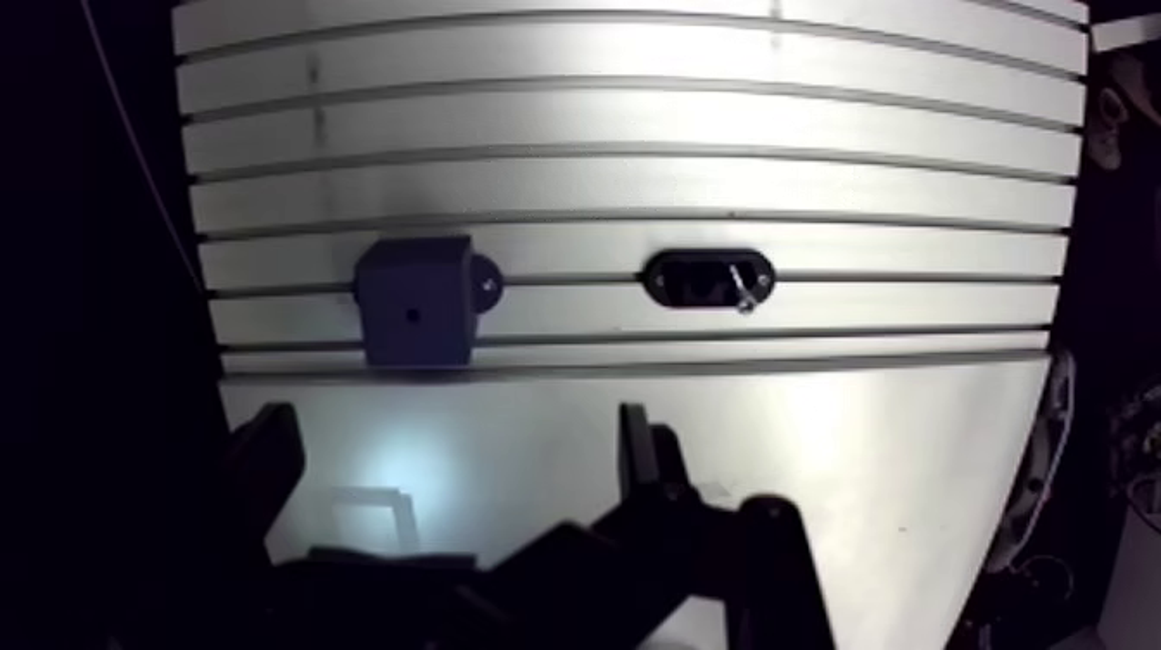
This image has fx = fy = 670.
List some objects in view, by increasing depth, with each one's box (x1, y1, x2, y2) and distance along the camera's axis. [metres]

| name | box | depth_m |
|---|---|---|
| purple box | [354, 235, 477, 368] | 0.439 |
| shoe | [1085, 86, 1128, 171] | 1.238 |

